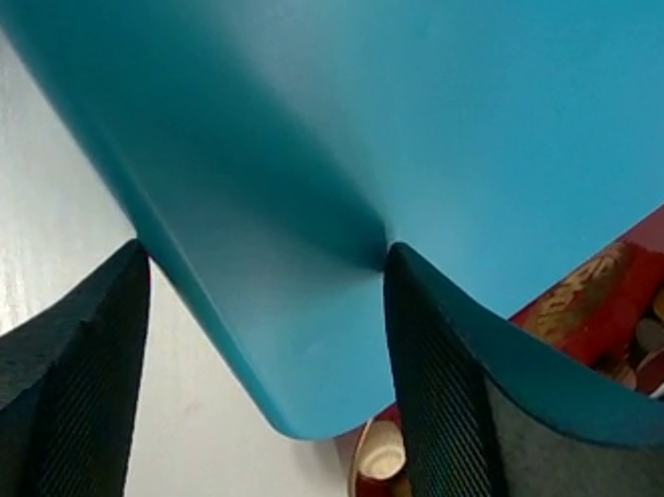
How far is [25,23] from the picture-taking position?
0.091m

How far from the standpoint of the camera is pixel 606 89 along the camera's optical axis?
16.5 cm

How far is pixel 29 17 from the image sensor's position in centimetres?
9.0

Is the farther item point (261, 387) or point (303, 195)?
point (261, 387)

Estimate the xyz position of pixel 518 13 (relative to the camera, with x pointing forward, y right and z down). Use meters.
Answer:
(0.134, 0.032, -0.041)

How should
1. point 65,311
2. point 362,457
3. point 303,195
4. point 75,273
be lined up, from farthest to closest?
point 362,457, point 75,273, point 303,195, point 65,311

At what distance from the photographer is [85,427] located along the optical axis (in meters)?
0.096

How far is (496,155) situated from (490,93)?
0.054 feet

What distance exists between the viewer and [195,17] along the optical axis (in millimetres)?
101

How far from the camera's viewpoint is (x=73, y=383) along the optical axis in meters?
0.091

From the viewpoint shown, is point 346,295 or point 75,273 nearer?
point 346,295

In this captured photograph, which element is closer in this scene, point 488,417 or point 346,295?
point 488,417

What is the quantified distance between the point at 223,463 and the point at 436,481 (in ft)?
0.779

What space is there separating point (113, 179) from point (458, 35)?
6.1 centimetres

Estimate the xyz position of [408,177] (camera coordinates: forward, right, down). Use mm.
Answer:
(146, 14, -13)

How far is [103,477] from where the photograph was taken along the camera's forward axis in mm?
107

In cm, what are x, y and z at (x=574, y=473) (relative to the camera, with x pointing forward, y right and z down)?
(5.8, 1.7, 1.6)

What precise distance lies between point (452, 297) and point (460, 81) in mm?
42

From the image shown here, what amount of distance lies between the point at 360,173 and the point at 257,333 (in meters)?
0.038

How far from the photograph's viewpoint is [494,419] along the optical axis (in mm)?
78

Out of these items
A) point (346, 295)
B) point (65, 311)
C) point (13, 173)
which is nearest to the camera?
point (65, 311)

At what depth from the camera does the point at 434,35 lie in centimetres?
12.7

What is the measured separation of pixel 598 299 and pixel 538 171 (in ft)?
0.933
